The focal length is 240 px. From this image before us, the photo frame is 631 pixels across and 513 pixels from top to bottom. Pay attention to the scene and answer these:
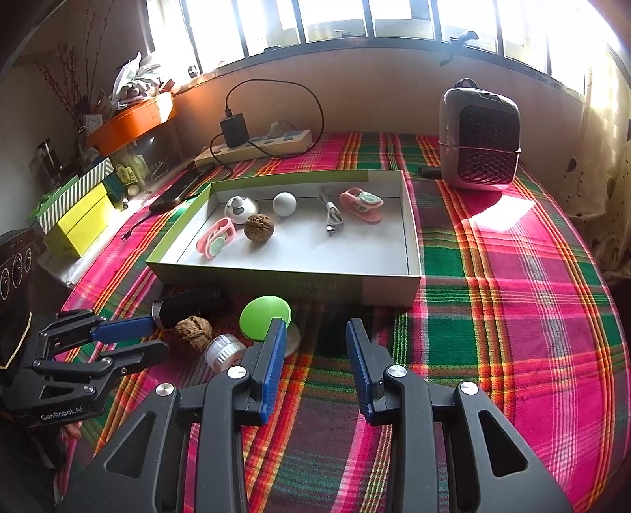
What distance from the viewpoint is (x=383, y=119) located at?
1.415ft

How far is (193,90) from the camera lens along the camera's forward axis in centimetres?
45.1

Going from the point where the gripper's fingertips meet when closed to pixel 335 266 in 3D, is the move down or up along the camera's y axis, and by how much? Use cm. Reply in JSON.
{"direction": "up", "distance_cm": 3.5}

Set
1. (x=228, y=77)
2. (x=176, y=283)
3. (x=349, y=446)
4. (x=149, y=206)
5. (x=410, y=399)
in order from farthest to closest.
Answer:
(x=228, y=77) → (x=149, y=206) → (x=176, y=283) → (x=349, y=446) → (x=410, y=399)

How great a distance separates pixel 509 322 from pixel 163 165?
28.83 inches

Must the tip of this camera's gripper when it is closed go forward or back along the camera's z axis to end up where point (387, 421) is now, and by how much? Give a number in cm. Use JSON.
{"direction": "back", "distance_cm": 6.4}

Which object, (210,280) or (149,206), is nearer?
(210,280)

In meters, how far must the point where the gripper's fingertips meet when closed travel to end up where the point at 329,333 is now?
0.04

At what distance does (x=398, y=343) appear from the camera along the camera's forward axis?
0.15m

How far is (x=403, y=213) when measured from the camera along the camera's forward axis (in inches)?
9.06

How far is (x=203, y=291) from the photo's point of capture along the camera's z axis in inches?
6.86

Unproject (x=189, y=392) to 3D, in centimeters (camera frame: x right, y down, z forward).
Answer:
(-4.3, 4.5, 6.8)

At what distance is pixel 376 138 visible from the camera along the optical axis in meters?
0.43

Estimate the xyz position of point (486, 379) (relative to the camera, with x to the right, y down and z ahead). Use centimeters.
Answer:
(11.2, 7.5, 11.5)

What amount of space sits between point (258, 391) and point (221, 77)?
639 mm

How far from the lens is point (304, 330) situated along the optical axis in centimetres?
16.7

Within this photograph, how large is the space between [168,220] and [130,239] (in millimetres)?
80

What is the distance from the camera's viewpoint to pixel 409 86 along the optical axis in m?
0.36

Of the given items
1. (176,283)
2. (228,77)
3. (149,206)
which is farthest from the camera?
(228,77)

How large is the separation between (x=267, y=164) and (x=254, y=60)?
28.2 cm

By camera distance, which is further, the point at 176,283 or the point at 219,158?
the point at 219,158

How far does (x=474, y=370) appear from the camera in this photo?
0.400 ft

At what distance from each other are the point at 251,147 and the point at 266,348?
0.43 m

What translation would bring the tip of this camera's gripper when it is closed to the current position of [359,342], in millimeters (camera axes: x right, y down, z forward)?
(18, -4, -32)

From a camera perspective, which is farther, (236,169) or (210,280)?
(236,169)

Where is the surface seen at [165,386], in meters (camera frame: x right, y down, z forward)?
(-0.051, 0.042, 0.064)

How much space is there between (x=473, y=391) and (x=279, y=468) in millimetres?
113
